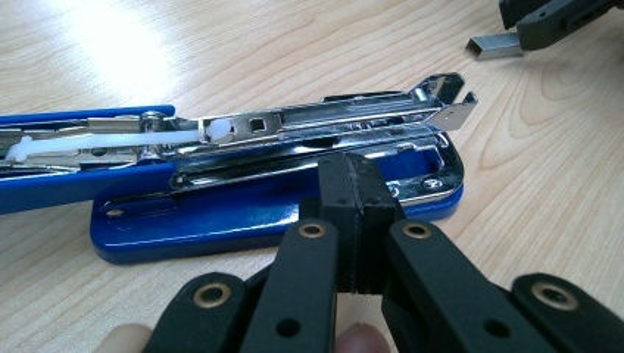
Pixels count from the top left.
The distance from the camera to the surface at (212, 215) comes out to 10.5 cm.
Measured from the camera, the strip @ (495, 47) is 18.7 cm away.
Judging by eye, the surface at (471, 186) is 13.7 cm from the camera.
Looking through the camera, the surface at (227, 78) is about 15.9 cm away.
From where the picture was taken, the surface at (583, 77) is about 19.0 cm away.
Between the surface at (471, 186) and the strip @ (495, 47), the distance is 10.2 cm.
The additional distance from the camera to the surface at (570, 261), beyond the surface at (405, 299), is 5.6 cm.
